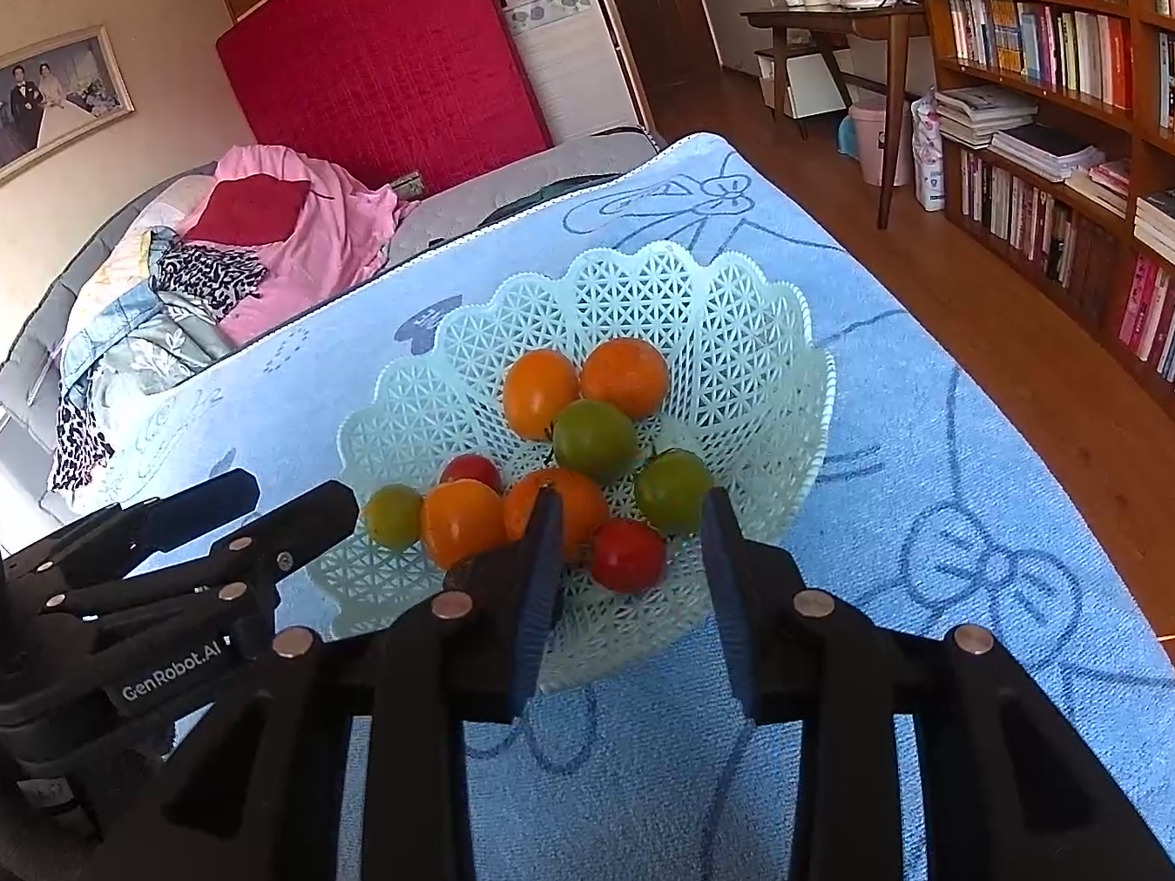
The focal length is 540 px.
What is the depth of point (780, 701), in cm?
6.4
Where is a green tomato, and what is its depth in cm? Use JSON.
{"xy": [674, 482], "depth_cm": 18.3}
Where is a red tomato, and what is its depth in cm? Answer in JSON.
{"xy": [631, 552], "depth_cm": 17.1}
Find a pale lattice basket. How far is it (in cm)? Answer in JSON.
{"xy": [752, 391], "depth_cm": 21.1}
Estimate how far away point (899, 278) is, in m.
1.41
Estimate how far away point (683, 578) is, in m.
0.17
